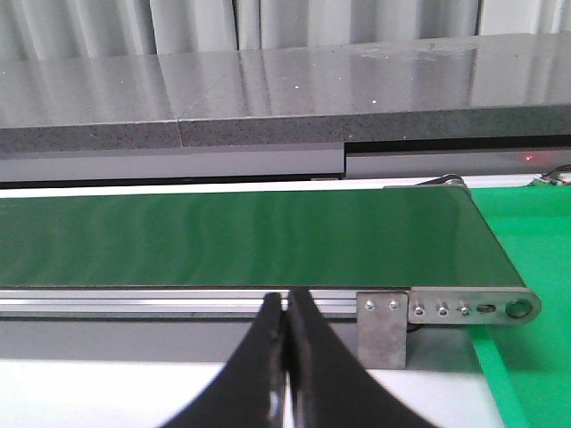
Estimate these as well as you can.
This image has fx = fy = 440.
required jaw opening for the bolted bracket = 3.3 cm
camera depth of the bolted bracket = 29.7 cm
